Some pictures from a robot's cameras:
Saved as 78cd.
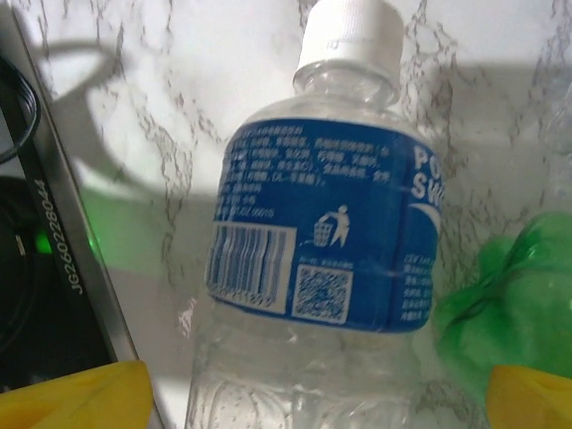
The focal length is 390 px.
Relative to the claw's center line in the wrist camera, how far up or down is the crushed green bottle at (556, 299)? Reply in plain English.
Around 1.5 cm up, I think.
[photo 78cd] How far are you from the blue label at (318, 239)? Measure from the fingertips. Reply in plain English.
approx 3.5 cm
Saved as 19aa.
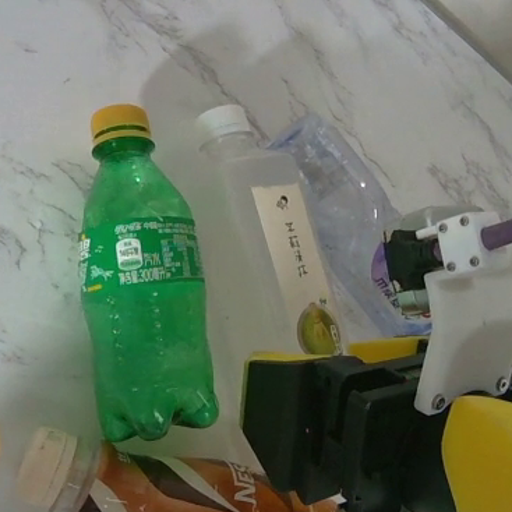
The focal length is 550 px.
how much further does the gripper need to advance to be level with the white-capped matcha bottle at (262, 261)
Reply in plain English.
About 17.8 cm along the axis.
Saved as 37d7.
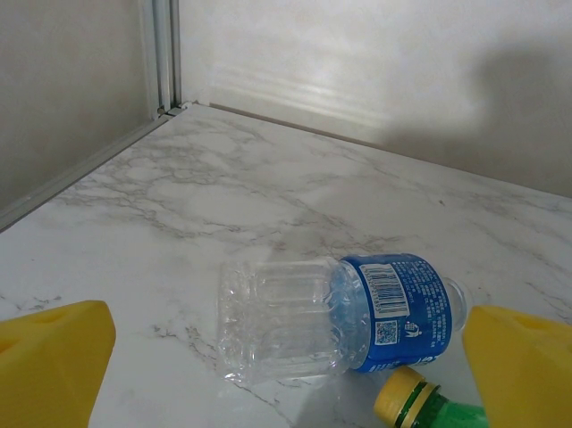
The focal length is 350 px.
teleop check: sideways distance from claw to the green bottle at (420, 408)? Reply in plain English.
About 6.1 cm right, I think.
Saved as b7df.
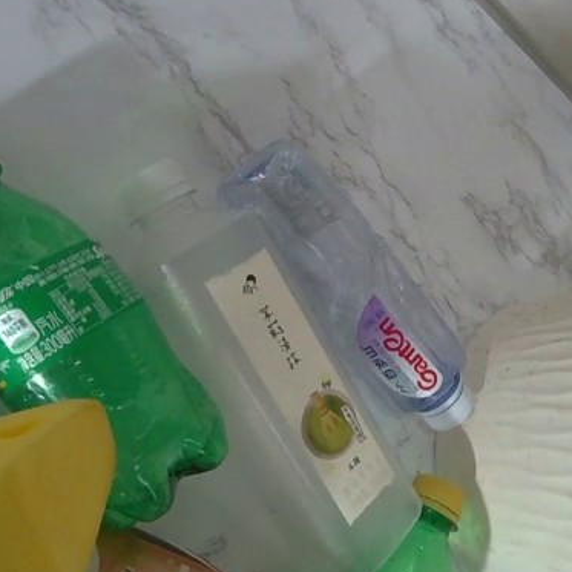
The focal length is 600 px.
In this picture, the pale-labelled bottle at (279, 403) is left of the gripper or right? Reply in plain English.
For the pale-labelled bottle at (279, 403), it's left.
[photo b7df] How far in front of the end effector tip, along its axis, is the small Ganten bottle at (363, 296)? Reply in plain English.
Around 17.9 cm to go.
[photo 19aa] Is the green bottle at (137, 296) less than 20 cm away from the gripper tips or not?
yes
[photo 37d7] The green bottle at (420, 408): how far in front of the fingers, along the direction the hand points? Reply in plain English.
The green bottle at (420, 408) is 2.6 cm ahead.
